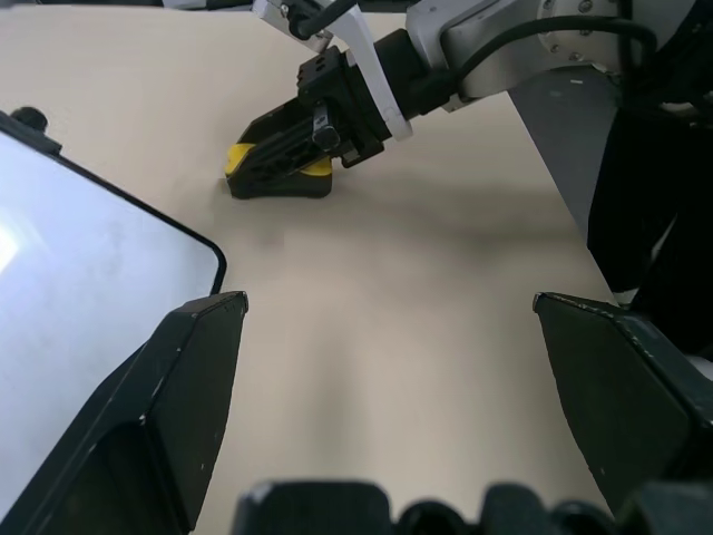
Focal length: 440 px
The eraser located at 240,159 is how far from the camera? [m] 0.295 meters
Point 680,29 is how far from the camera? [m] 0.211 meters
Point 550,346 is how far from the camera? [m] 0.096 meters
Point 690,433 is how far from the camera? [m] 0.059 meters
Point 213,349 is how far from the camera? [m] 0.081 meters
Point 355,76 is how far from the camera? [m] 0.248 meters
